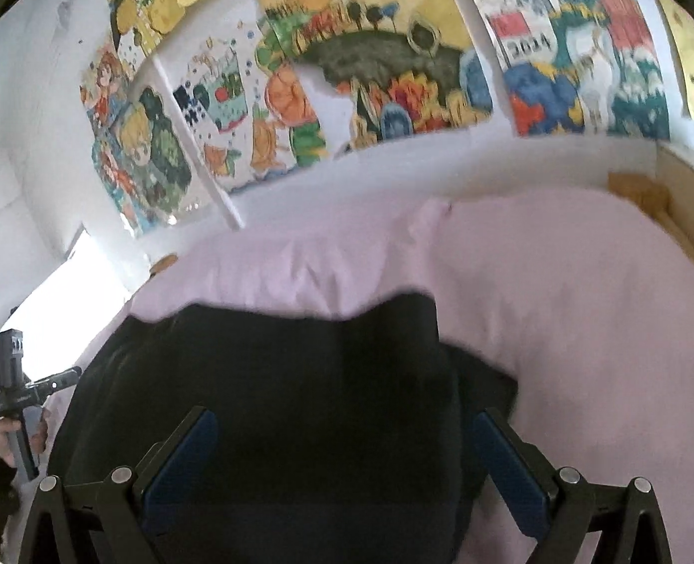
Question: The surface at column 217, row 170 is less than 40 centimetres from camera, true? Return a boolean.
Answer: false

Question: How far from the camera would you say the surface at column 509, row 329 is?
Answer: 19.6 centimetres

Question: Tell me the distance between the surface at column 538, row 319 and the surface at column 279, row 141.
Answer: 46.7 centimetres

Question: Depth estimate for the surface at column 429, row 228, please.
Answer: 35.2 centimetres

Question: how far away is the surface at column 562, row 131 from the camera in this shot
Answer: 29.4 centimetres

Question: What depth would a depth sensor at the camera report for the surface at column 279, row 141?
Answer: 47.6 centimetres

